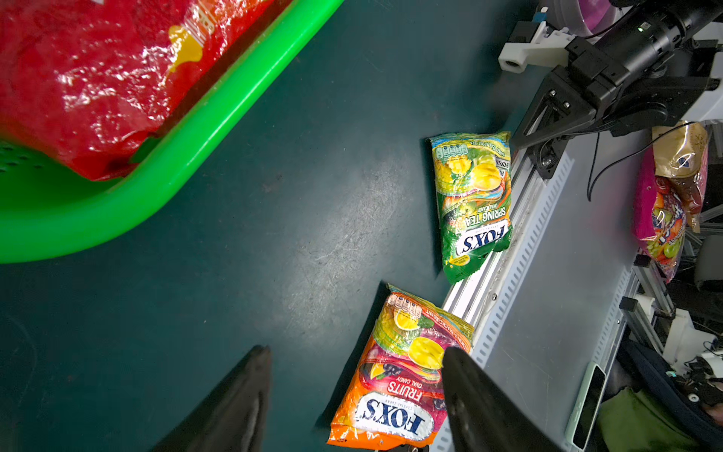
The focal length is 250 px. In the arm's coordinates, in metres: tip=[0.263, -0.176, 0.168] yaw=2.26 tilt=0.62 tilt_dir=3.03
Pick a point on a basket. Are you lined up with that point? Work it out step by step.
Basket: pixel (61, 212)
Going straight down, the gripper lands at: (280, 269)
Gap right in the image ≈ -0.102 m
Gap up in the image ≈ 0.053 m
Image right, in the arm's axes = (cos(yaw), sin(yaw)) = (cos(2.26), sin(2.26)) = (-0.636, 0.772)
Image up, in the arm's axes = (-sin(yaw), cos(yaw)) = (-0.772, -0.636)
Move = gap right × image right + gap up × image up = -0.102 × (-0.636, 0.772) + 0.053 × (-0.772, -0.636) = (0.024, -0.112) m
Goal = tip + move = (0.263, -0.176) + (0.024, -0.112) = (0.287, -0.288) m
Distance to move = √(0.024² + (-0.112)²) = 0.115 m
Lined up (within 0.02 m)? 0.115 ≥ 0.02, so no
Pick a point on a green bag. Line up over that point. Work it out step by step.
Green bag: pixel (473, 179)
Going straight down, the gripper lands at: (280, 269)
Gap right in the image ≈ 0.221 m
Gap up in the image ≈ 0.085 m
Image right, in the arm's axes = (cos(yaw), sin(yaw)) = (cos(2.26), sin(2.26)) = (-0.636, 0.772)
Image up, in the arm's axes = (-sin(yaw), cos(yaw)) = (-0.772, -0.636)
Move = gap right × image right + gap up × image up = 0.221 × (-0.636, 0.772) + 0.085 × (-0.772, -0.636) = (-0.206, 0.117) m
Goal = tip + move = (0.263, -0.176) + (-0.206, 0.117) = (0.057, -0.059) m
Distance to move = √((-0.206)² + 0.117²) = 0.237 m
Lined up to begin with (within 0.02 m)? 0.237 ≥ 0.02, so no
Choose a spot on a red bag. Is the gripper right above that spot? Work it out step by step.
Red bag: pixel (104, 63)
Going straight down, the gripper lands at: (280, 269)
Gap right in the image ≈ -0.086 m
Gap up in the image ≈ 0.111 m
Image right, in the arm's axes = (cos(yaw), sin(yaw)) = (cos(2.26), sin(2.26)) = (-0.636, 0.772)
Image up, in the arm's axes = (-sin(yaw), cos(yaw)) = (-0.772, -0.636)
Move = gap right × image right + gap up × image up = -0.086 × (-0.636, 0.772) + 0.111 × (-0.772, -0.636) = (-0.031, -0.137) m
Goal = tip + move = (0.263, -0.176) + (-0.031, -0.137) = (0.232, -0.313) m
Distance to move = √((-0.031)² + (-0.137)²) = 0.140 m
Lined up (within 0.02 m)? 0.140 ≥ 0.02, so no
